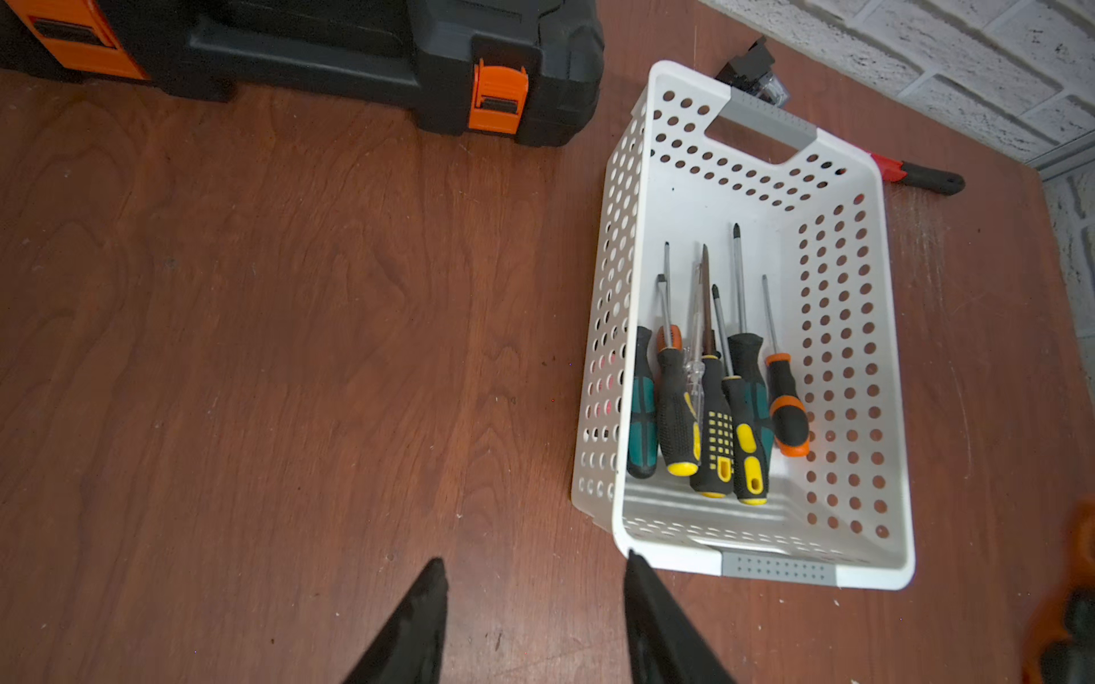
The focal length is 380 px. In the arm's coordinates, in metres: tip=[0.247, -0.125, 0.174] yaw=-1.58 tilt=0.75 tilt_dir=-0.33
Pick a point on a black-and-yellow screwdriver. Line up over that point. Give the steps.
Black-and-yellow screwdriver: at (713, 480)
Going straight down, the gripper lands at: (462, 500)
Gap right in the picture ≈ 0.158 m
Gap up in the picture ≈ 0.009 m
Picture right, in the arm's axes = (cos(yaw), sin(yaw)) = (cos(-1.58), sin(-1.58)) = (-0.009, -1.000)
Picture up, in the arm's axes = (-sin(yaw), cos(yaw)) = (1.000, -0.009)
Move = gap right × picture right + gap up × picture up = 0.158 × (-0.009, -1.000) + 0.009 × (1.000, -0.009) = (0.008, -0.158) m
New position = tip + move = (0.247, -0.125) + (0.008, -0.158) = (0.255, -0.283) m
Length of the move = √(0.008² + (-0.158)²) = 0.158 m
Already lined up (within 0.02 m)? 0.158 ≥ 0.02, so no
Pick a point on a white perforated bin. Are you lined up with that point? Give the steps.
White perforated bin: at (830, 533)
Going straight down, the gripper lands at: (462, 500)
Gap right in the picture ≈ 0.262 m
Gap up in the picture ≈ -0.028 m
Picture right, in the arm's axes = (cos(yaw), sin(yaw)) = (cos(-1.58), sin(-1.58)) = (-0.009, -1.000)
Picture up, in the arm's axes = (-sin(yaw), cos(yaw)) = (1.000, -0.009)
Move = gap right × picture right + gap up × picture up = 0.262 × (-0.009, -1.000) + (-0.028) × (1.000, -0.009) = (-0.030, -0.262) m
New position = tip + move = (0.247, -0.125) + (-0.030, -0.262) = (0.217, -0.387) m
Length of the move = √((-0.030)² + (-0.262)²) = 0.264 m
Lined up (within 0.02 m)? 0.264 ≥ 0.02, so no
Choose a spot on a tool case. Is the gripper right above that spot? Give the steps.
Tool case: at (496, 67)
Going straight down, the gripper lands at: (462, 500)
Gap right in the picture ≈ 0.004 m
Gap up in the picture ≈ 0.247 m
Picture right, in the arm's axes = (cos(yaw), sin(yaw)) = (cos(-1.58), sin(-1.58)) = (-0.009, -1.000)
Picture up, in the arm's axes = (-sin(yaw), cos(yaw)) = (1.000, -0.009)
Move = gap right × picture right + gap up × picture up = 0.004 × (-0.009, -1.000) + 0.247 × (1.000, -0.009) = (0.247, -0.006) m
New position = tip + move = (0.247, -0.125) + (0.247, -0.006) = (0.494, -0.131) m
Length of the move = √(0.247² + (-0.006)²) = 0.247 m
Lined up (within 0.02 m)? 0.247 ≥ 0.02, so no
